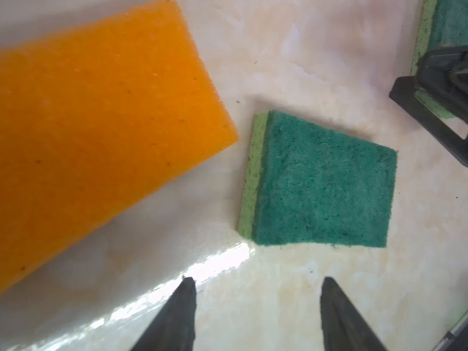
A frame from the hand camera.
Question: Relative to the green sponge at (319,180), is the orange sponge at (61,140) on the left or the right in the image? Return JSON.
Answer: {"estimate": "left"}

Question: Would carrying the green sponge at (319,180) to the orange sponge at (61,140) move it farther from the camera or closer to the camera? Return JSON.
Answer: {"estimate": "closer"}

